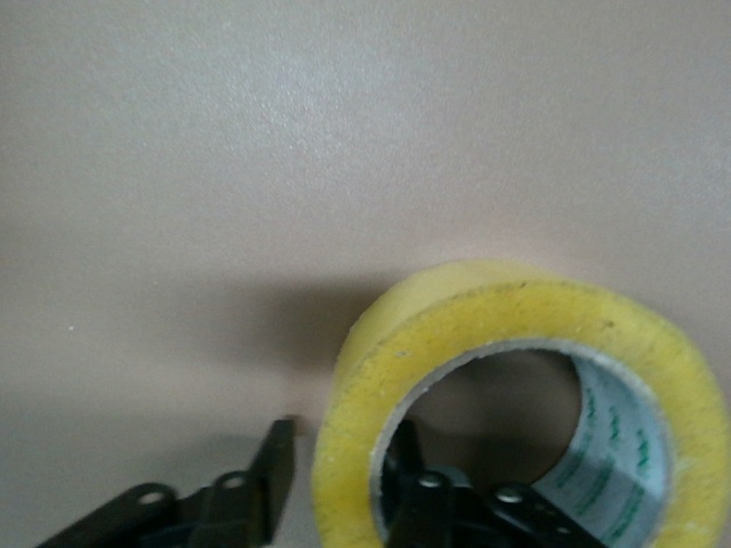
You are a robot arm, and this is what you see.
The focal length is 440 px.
- I'd like the distance from the camera to the tape near [514, 308]. Answer in a sentence.
- The camera sees the tape near [514, 308] at a depth of 4.1 inches.
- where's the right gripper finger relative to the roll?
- in the hole of the roll
- How far do you reckon the spot at pixel [497, 139] is from the tape near [514, 308]? Answer in a sentence.
- The real-world distance between the spot at pixel [497, 139] and the tape near [514, 308] is approximately 2.6 inches.
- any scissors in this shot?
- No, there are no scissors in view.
- Camera distance of the spot at pixel [173, 224]? Answer in a sentence.
- Judging by eye, the spot at pixel [173, 224] is 5.7 inches from the camera.
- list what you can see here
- A yellow roll of tape and black gripper fingers against a plain greyish-beige surface.
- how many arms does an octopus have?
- eight
